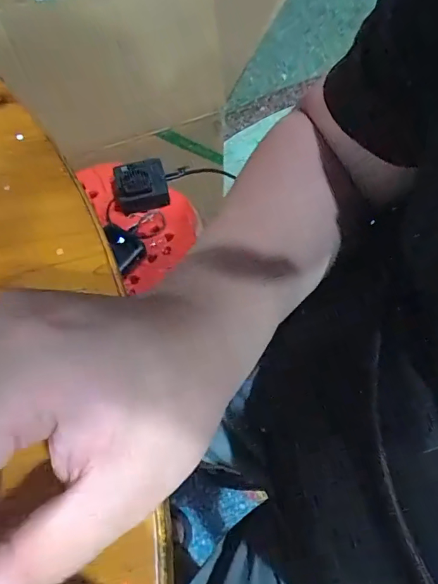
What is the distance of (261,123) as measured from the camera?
1.359 metres

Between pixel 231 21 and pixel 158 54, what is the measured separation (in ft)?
0.562

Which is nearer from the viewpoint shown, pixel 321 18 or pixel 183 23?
pixel 183 23

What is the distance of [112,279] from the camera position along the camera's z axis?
1.039 ft

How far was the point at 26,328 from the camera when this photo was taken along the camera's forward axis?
12.6 cm

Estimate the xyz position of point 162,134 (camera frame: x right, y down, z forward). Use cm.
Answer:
(-10.3, -28.5, 79.2)

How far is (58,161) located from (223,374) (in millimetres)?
257

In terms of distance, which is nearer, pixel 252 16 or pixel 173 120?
pixel 252 16

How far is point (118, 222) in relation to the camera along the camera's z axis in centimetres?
66.5

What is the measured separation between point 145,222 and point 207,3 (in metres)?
0.401

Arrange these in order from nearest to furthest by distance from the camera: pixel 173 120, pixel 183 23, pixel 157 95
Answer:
pixel 183 23, pixel 157 95, pixel 173 120

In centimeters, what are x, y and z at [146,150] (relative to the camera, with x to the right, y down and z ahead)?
(-13.8, -26.9, 83.1)

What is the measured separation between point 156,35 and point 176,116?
0.333 metres

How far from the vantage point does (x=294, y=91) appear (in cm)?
146.4

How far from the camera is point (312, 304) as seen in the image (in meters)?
0.317

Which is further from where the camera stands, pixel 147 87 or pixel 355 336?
pixel 147 87

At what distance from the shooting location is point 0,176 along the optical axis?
35.7 cm

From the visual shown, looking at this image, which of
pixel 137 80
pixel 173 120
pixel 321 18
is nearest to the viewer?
pixel 137 80

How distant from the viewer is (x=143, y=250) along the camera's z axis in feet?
2.102

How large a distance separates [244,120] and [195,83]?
44.5 cm

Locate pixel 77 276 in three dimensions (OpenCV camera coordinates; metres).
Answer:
(-0.103, -0.011, 0.318)

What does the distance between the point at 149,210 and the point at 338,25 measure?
1424 mm

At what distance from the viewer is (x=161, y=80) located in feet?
3.077
